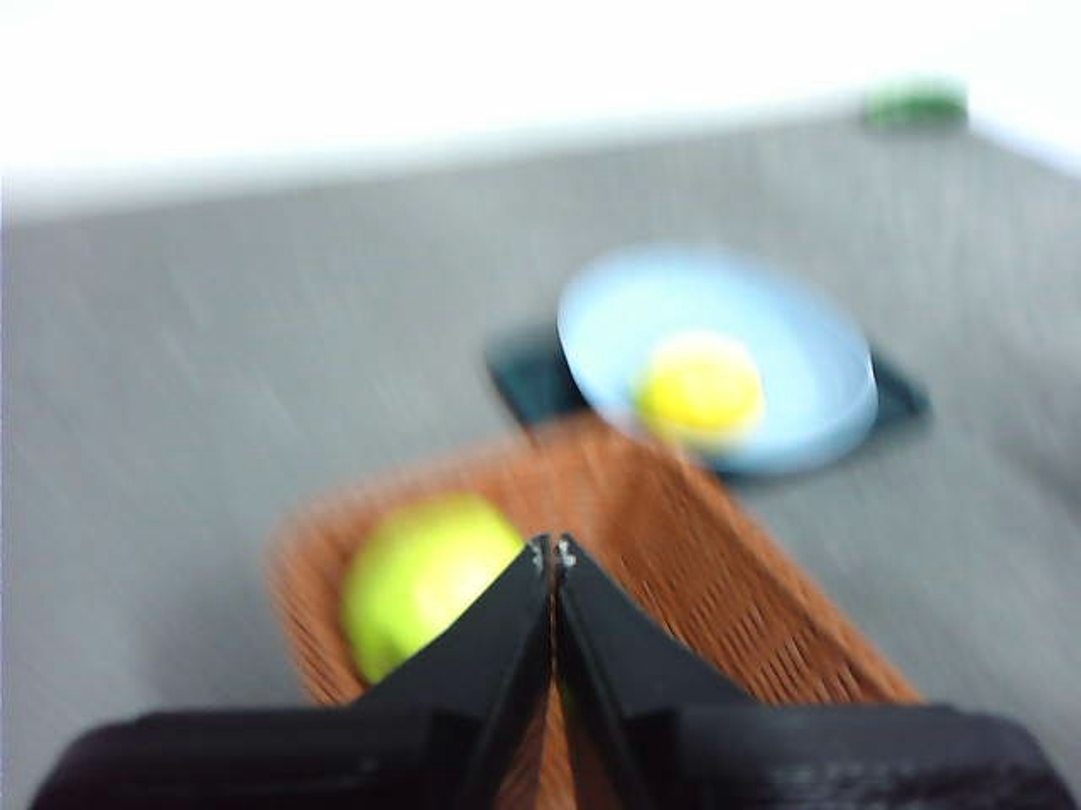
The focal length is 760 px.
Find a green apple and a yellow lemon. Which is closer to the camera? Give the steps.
Green apple: at (424, 576), depth ≈ 27.7 cm
Yellow lemon: at (701, 385), depth ≈ 43.6 cm
Compare the depths: 27.7 < 43.6
Closer: green apple
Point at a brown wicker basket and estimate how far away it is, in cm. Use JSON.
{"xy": [676, 540], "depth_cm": 36.2}
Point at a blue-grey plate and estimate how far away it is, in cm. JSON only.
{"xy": [811, 361], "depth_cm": 53.8}
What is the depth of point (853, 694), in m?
0.29
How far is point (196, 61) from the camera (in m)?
0.62
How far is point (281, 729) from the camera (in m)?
0.06
